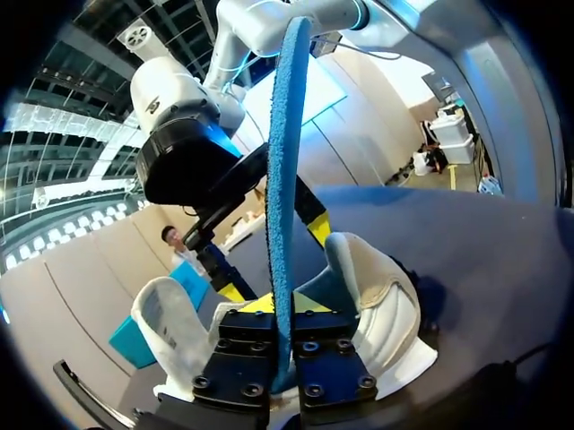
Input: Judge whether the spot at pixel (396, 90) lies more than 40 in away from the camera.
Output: yes
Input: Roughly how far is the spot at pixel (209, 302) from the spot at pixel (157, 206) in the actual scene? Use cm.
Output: roughly 271.5 cm
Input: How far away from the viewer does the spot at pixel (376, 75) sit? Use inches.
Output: 73.0 in from the camera.
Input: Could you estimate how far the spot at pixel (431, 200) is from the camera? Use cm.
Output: Looks like 23.9 cm.
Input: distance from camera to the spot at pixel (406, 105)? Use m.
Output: I'd say 2.030 m.
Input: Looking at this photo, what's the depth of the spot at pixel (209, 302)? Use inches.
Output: Depth: 20.3 in.
